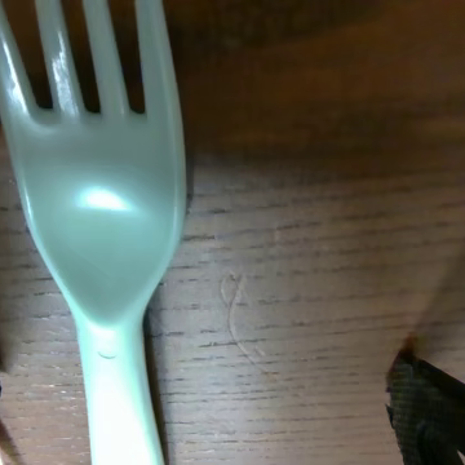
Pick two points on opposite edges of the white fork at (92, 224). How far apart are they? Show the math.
Physical span ≈ 2.6 cm
Edges: (34, 240), (186, 201)
Span in the image = sqrt((186 - 34)^2 + (240 - 201)^2) = 157 px
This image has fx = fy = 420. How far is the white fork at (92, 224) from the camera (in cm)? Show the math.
Distance from the camera = focal length * physical span / span in the image = 420 * 2.6 / 157 = 7.0 cm
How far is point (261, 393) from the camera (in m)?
0.101
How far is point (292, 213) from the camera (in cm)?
7.1
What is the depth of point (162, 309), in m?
0.085
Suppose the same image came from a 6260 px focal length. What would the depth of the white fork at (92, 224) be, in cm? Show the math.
Distance from the camera = focal length * physical span / span in the image = 6260 * 2.6 / 157 = 103.7 cm
